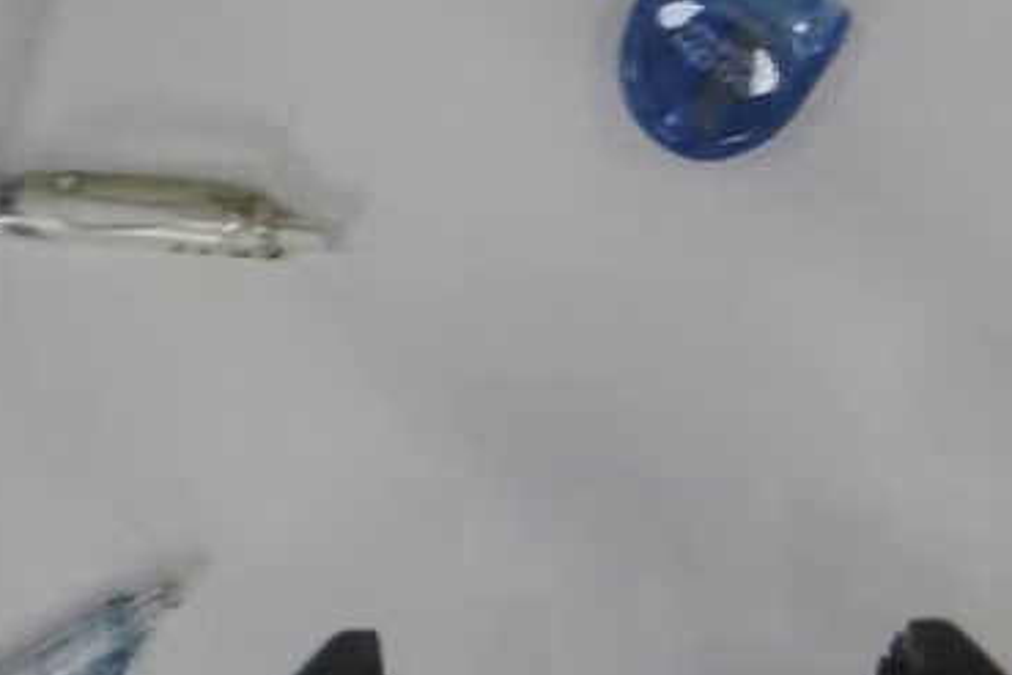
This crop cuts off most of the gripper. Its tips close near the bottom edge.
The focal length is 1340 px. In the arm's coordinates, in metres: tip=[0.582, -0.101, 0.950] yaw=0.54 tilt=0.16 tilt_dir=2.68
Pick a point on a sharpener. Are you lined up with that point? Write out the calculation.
Sharpener: pixel (728, 37)
Spot straight below the gripper: (683, 285)
Gap right in the image ≈ 0.008 m
Gap up in the image ≈ 0.049 m
Image right, in the arm's axes = (cos(yaw), sin(yaw)) = (cos(0.54), sin(0.54)) = (0.858, 0.514)
Image up, in the arm's axes = (-sin(yaw), cos(yaw)) = (-0.514, 0.858)
Move = gap right · image right + gap up · image up = 0.008 · (0.858, 0.514) + 0.049 · (-0.514, 0.858) = (-0.018, 0.046) m
Goal = tip + move = (0.582, -0.101) + (-0.018, 0.046) = (0.564, -0.055) m
Distance to move = √((-0.018)² + 0.046²) = 0.049 m
Lined up (within 0.02 m)? 0.049 ≥ 0.02, so no
